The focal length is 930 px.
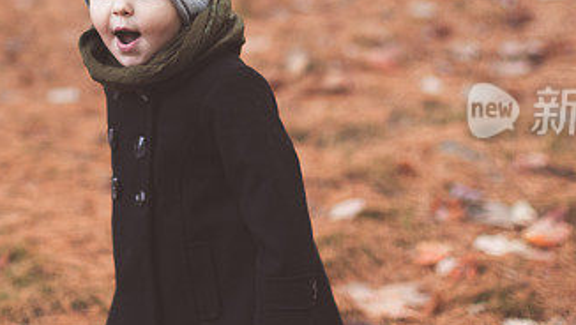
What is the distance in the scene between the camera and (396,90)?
492cm

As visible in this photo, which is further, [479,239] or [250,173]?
[479,239]

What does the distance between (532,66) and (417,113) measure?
2.68 feet

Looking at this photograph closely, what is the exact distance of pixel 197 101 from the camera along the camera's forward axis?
206 centimetres

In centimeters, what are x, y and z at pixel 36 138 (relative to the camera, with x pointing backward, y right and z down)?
(-435, -121, -11)

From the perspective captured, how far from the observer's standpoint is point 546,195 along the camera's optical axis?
4.03 m

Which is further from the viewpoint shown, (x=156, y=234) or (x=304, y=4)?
(x=304, y=4)

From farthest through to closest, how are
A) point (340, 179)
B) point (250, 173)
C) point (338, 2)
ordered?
point (338, 2) → point (340, 179) → point (250, 173)

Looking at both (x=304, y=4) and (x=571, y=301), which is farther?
(x=304, y=4)

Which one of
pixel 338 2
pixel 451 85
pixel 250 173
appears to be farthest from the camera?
pixel 338 2

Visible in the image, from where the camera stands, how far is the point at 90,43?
2.17 m

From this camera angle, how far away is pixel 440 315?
341cm

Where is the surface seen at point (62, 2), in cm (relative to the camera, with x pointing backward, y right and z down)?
(-557, -139, -99)

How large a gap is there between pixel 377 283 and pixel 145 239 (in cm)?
158

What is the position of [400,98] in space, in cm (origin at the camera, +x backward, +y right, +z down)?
(-485, 56, -33)

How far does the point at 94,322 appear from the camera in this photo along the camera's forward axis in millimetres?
3238

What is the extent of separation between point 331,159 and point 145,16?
2.34 metres

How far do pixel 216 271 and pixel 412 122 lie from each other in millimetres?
2623

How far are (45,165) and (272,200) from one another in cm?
235

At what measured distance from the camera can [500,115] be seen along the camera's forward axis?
4.64 meters

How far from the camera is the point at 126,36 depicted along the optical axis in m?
2.04

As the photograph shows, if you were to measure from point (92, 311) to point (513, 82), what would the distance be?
265cm

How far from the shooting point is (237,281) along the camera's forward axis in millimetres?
2170
